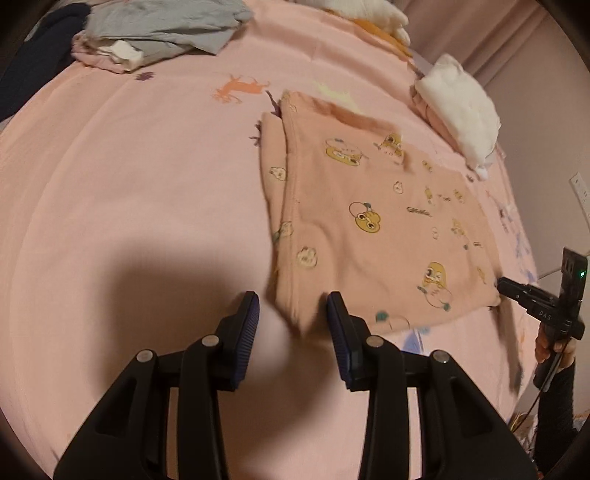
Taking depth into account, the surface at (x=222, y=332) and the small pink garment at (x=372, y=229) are 127 millimetres apart.
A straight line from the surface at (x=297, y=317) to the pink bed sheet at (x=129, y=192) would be 131 millimetres long.
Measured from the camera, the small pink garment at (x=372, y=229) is 162 millimetres away.
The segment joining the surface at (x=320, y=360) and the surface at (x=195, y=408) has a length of 86 millimetres.
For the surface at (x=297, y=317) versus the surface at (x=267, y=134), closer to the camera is the surface at (x=297, y=317).
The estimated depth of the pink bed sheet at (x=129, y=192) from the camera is 115 millimetres.
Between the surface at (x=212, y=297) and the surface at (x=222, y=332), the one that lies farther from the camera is the surface at (x=212, y=297).
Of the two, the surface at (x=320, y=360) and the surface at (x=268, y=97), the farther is the surface at (x=268, y=97).
